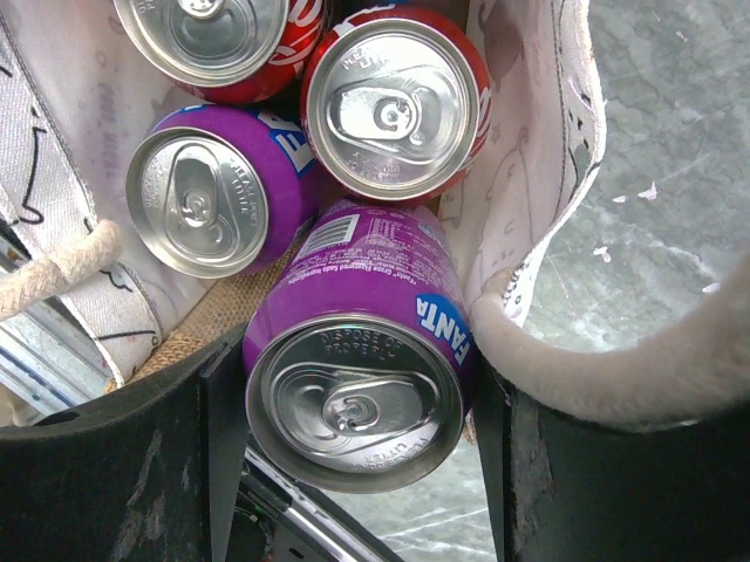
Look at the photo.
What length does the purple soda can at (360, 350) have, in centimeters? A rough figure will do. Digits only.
9

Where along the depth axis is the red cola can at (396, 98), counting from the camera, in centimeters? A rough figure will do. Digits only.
14

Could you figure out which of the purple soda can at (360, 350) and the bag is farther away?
bag

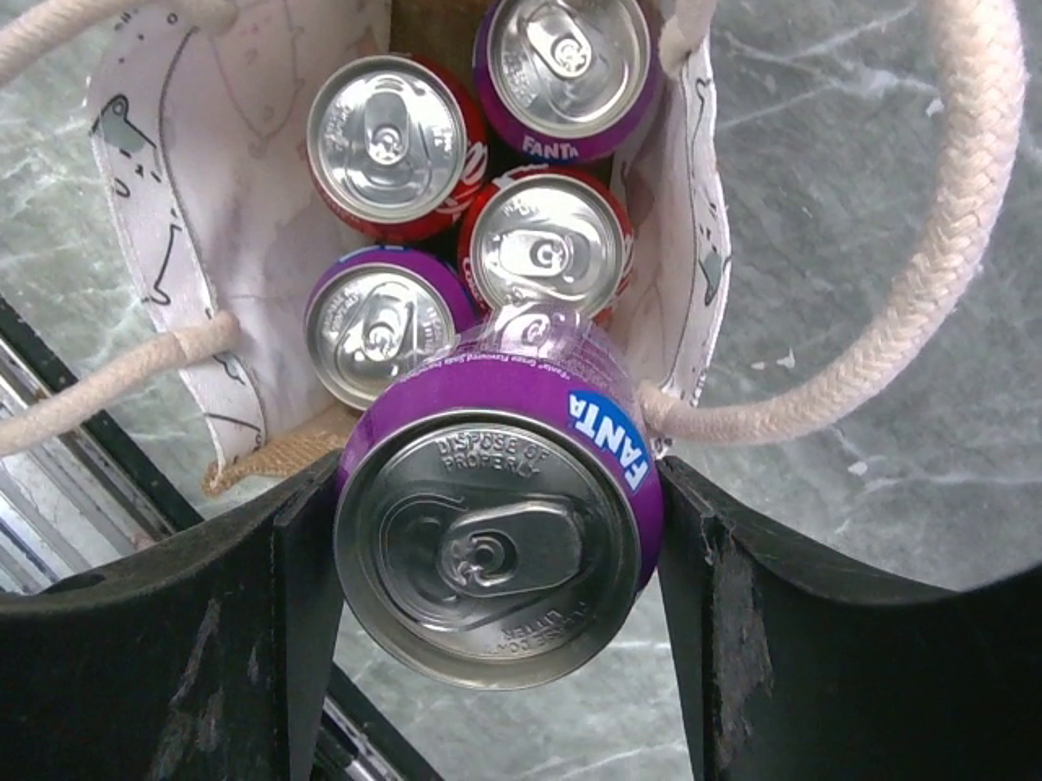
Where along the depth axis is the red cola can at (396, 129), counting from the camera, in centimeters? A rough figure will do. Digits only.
21

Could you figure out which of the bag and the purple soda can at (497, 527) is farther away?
bag

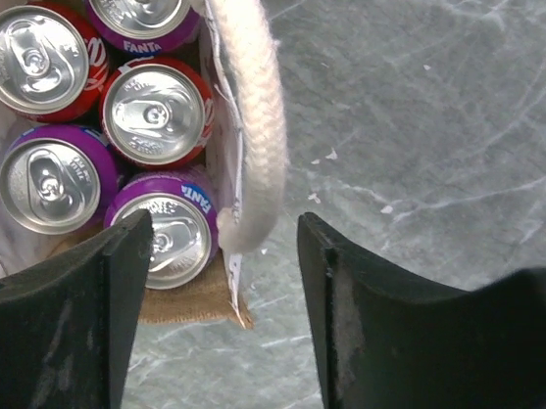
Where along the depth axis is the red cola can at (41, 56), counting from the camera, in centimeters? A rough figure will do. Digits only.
20

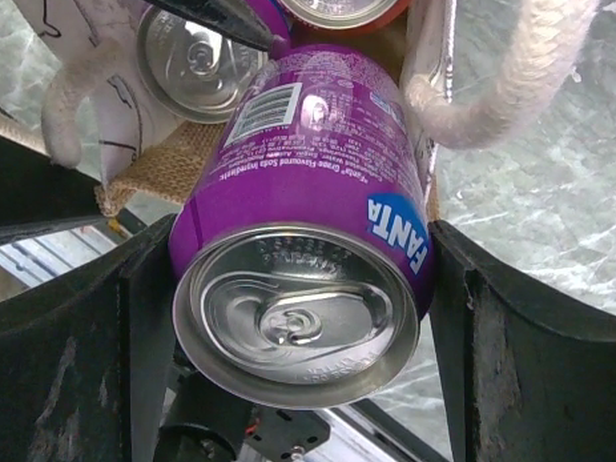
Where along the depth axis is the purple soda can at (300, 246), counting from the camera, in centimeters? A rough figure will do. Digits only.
10

